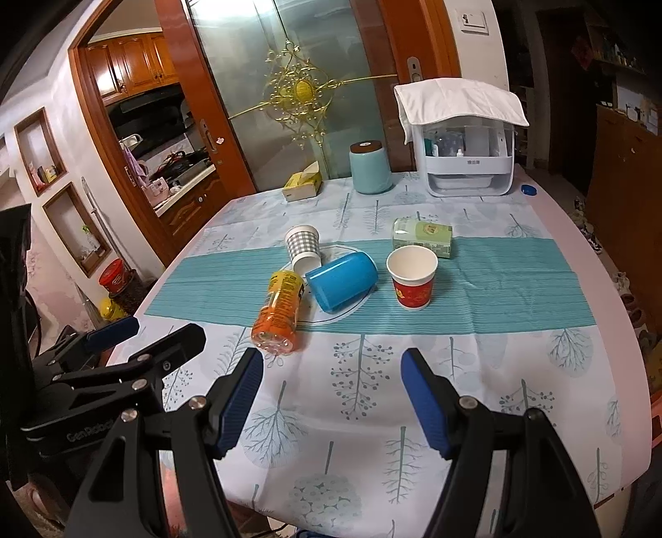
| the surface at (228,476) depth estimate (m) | 0.239 |
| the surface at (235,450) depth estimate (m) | 0.268 |
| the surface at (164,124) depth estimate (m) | 1.554 |
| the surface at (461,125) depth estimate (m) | 0.428 |
